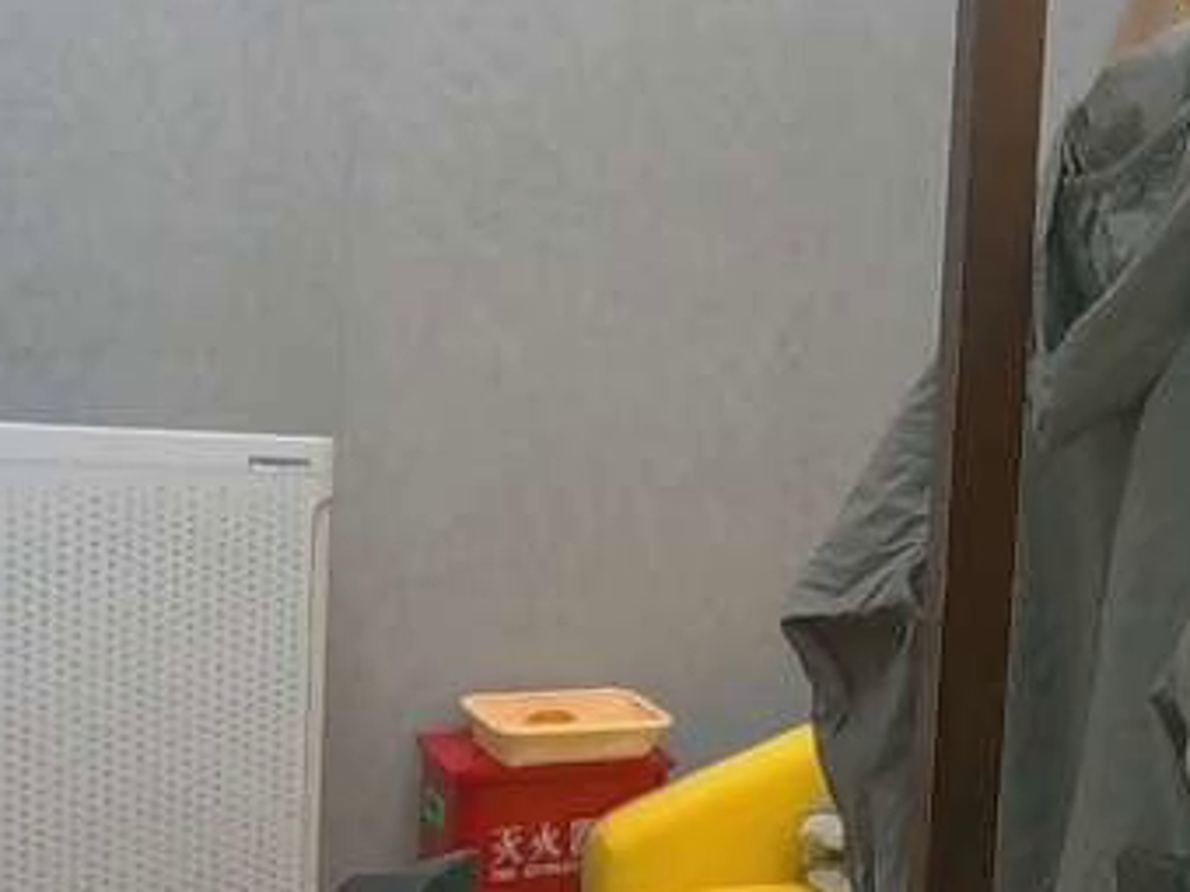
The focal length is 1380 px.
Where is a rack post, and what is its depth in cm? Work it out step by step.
Pixel: (992, 505)
Edge pixels: (938, 343), (1026, 348)
Apparent size = √((1026 - 938)² + (348 - 343)²) = 88 px
True size ≈ 4.3 cm
Depth = focal length × true size / apparent size = 1380 × 4.3 / 88 = 67.4 cm
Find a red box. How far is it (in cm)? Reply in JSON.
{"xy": [526, 820], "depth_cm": 198.2}
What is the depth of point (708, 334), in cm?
230.3
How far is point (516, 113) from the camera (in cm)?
211.3
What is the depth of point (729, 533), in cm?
236.0
